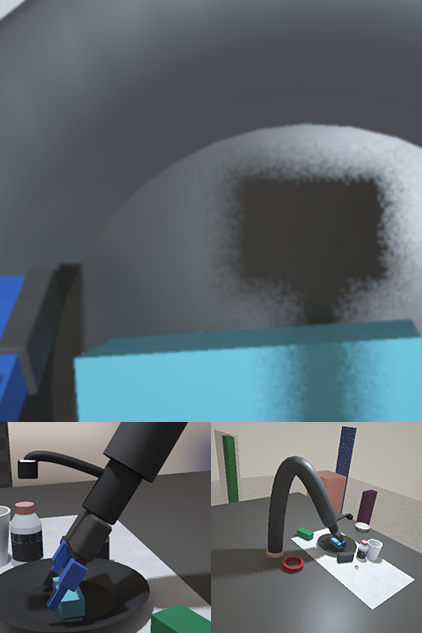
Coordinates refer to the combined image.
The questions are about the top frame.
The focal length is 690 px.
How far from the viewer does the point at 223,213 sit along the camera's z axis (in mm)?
172

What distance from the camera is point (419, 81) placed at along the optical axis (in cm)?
15.8

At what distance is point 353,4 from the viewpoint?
0.508 feet

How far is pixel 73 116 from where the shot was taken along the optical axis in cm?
17.1

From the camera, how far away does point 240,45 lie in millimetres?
164

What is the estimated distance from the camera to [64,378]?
180 mm

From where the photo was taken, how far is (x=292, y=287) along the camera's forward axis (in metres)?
0.168

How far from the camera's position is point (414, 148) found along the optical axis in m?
0.162
